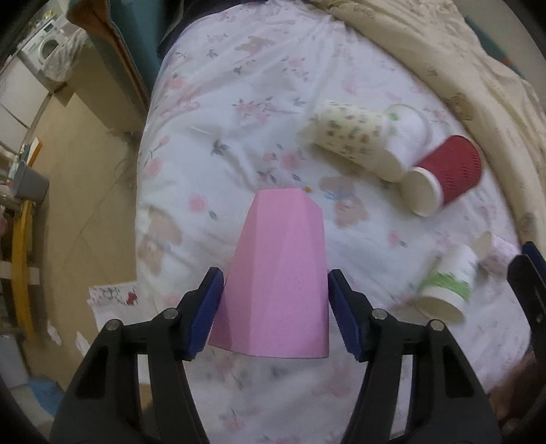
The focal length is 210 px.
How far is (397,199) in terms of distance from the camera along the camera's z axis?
0.725 feet

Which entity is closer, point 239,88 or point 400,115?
point 400,115

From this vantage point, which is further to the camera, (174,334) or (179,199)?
(179,199)

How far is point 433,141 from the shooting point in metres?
0.25

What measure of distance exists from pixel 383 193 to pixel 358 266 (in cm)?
9.1

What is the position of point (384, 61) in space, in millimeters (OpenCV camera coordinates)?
(221, -314, 287)

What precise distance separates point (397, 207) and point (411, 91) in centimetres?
25.4

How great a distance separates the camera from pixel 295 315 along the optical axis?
9.1 cm

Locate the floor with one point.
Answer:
[89, 212]

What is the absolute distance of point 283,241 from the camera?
0.11 metres

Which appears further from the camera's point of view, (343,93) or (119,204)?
(119,204)

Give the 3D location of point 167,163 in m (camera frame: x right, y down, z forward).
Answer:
(-0.108, -0.056, 0.188)

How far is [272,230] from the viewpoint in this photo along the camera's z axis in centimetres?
11.0

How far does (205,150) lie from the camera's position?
201mm

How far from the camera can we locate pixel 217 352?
0.16m

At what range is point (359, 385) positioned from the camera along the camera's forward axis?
0.549 feet

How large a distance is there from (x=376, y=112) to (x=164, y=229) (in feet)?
0.78

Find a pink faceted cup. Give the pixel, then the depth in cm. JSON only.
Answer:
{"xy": [278, 277], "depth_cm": 9.8}

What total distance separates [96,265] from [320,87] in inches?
38.07
